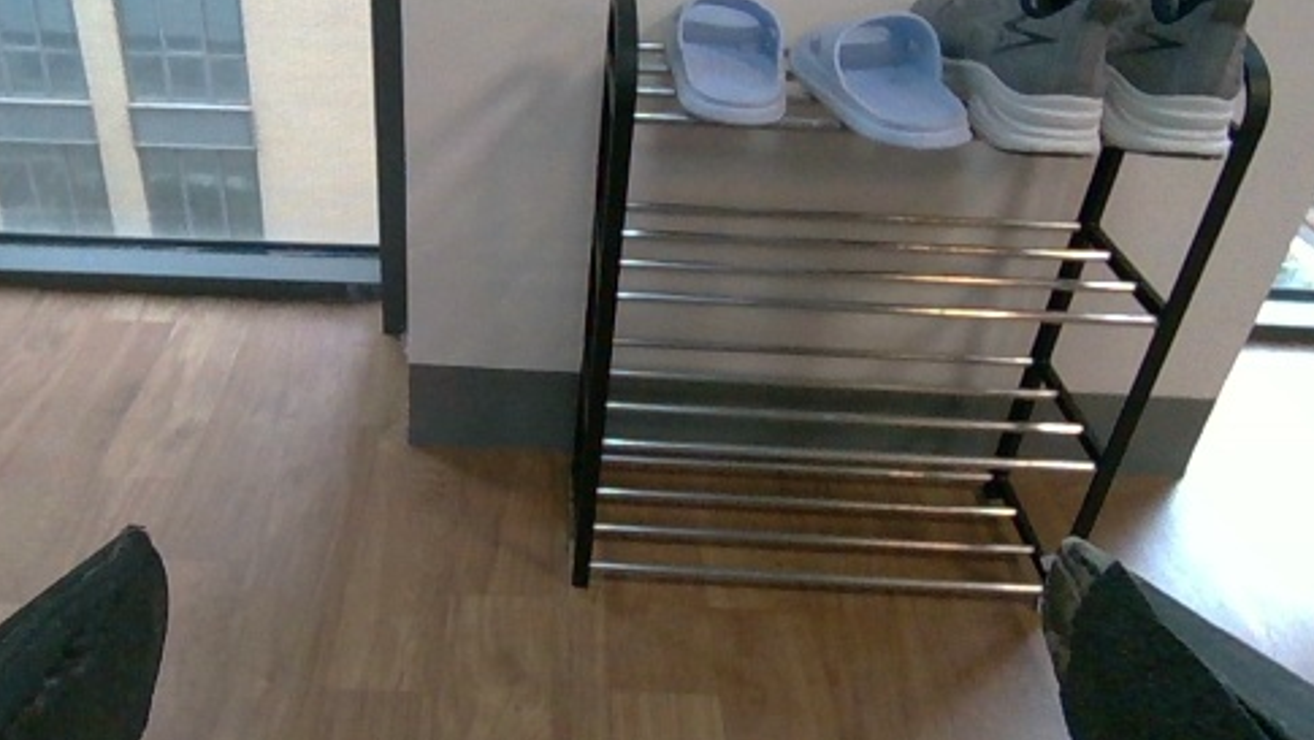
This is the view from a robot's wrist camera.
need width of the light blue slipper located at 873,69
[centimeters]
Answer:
Close to 9.1 cm.
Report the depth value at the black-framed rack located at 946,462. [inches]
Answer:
The depth is 46.1 in.
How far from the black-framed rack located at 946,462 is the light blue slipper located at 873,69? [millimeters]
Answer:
roughly 509 mm
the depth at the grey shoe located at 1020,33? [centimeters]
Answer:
80.6 cm.
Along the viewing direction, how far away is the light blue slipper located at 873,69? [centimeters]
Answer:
Maybe 85.0 cm.
